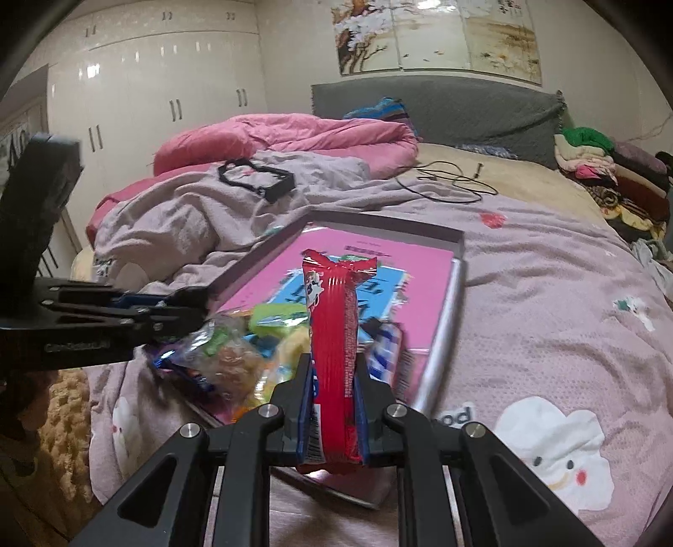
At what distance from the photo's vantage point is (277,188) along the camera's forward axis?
0.426 metres

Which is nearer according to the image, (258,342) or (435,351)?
(258,342)

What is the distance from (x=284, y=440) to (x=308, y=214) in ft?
1.122

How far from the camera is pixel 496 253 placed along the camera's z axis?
0.948 feet

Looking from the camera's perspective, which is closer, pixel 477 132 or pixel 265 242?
pixel 265 242

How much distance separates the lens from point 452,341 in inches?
7.85

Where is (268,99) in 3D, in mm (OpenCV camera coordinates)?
(-740, -2228, 2263)

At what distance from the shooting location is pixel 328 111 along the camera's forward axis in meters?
1.917

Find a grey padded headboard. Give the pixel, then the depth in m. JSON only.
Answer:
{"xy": [462, 110], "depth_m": 1.361}

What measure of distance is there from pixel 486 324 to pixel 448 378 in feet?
0.238

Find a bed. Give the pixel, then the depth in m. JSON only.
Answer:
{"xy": [547, 294], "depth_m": 0.219}

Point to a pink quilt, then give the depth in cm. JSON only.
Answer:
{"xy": [294, 139], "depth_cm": 81.3}

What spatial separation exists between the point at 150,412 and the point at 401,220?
0.347 metres

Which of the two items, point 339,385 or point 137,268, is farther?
point 137,268

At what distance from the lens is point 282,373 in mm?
141

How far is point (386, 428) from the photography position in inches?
2.88

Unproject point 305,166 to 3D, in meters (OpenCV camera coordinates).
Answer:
(-0.063, -0.283, 0.522)

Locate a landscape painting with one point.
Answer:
(437, 33)

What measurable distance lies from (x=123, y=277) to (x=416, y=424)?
0.412 m

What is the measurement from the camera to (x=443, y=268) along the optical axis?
272 mm

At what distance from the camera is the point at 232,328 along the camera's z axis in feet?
0.489
